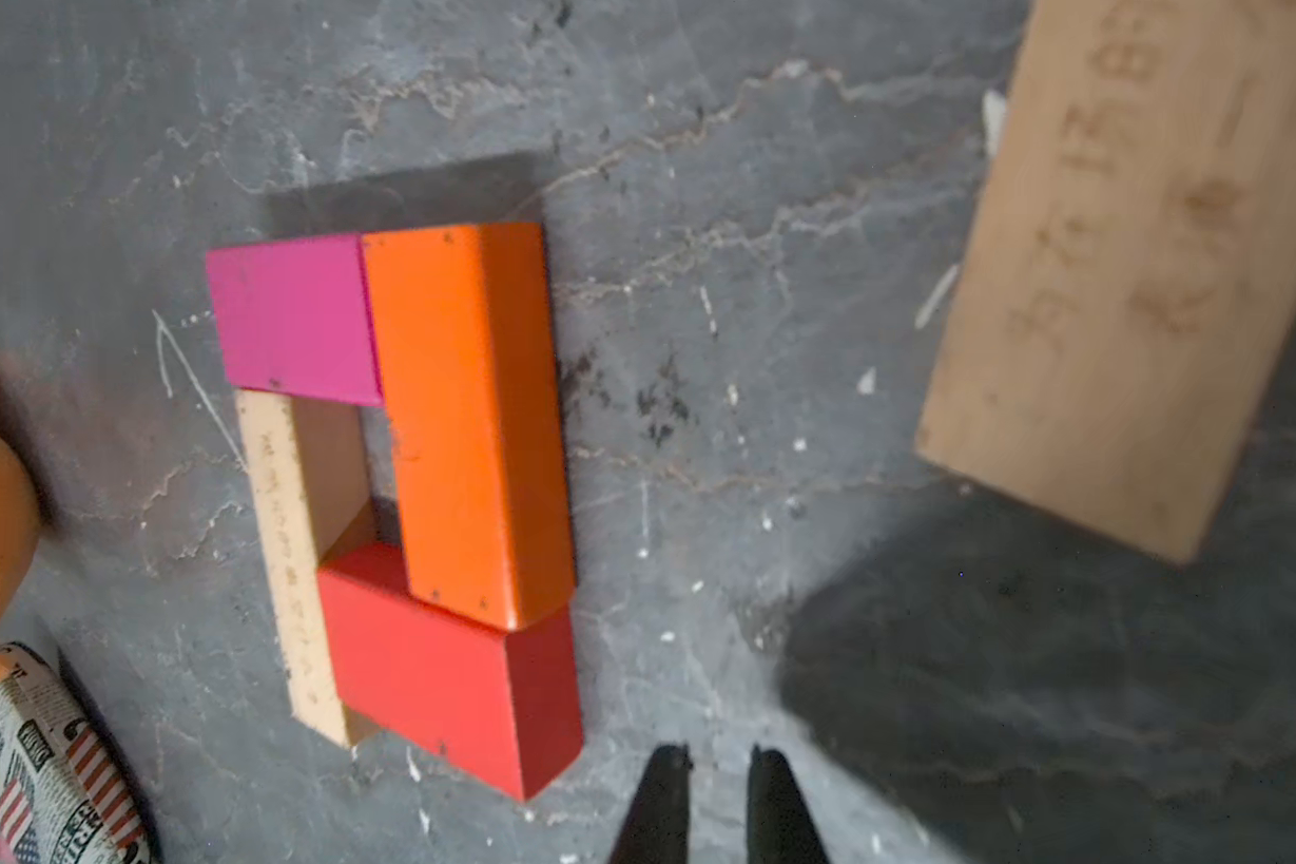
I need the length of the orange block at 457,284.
2.4 inches

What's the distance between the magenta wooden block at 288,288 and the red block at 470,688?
3.0 inches

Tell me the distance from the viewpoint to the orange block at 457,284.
4.2 inches

